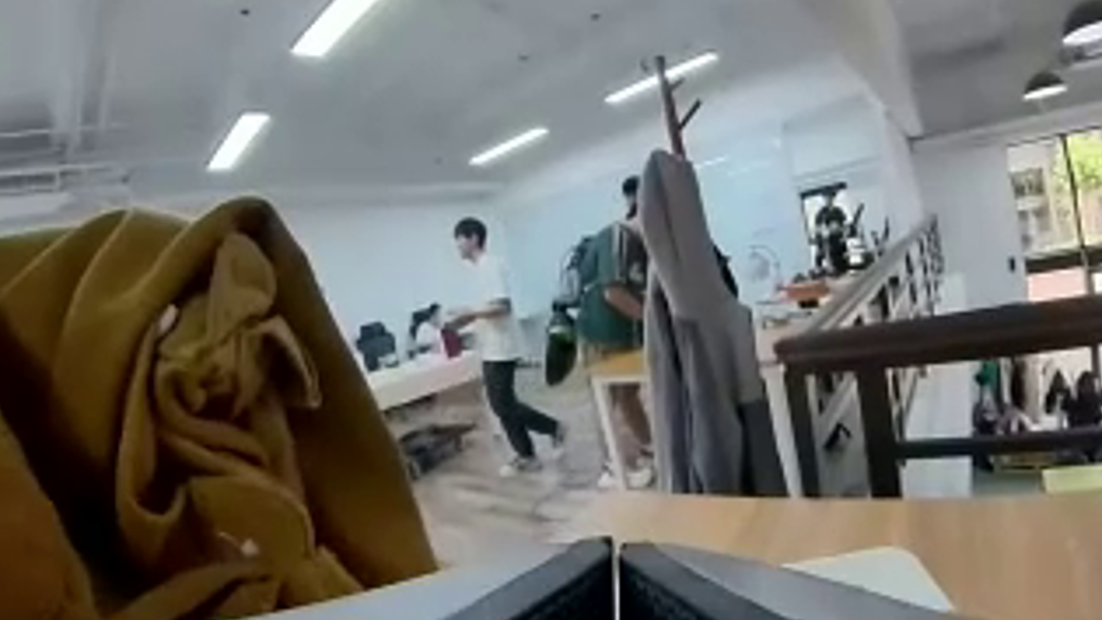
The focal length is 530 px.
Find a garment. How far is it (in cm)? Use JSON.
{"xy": [708, 397], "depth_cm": 120.6}
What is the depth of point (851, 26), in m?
2.518
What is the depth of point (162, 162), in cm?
433.2
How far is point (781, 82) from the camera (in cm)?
544.3
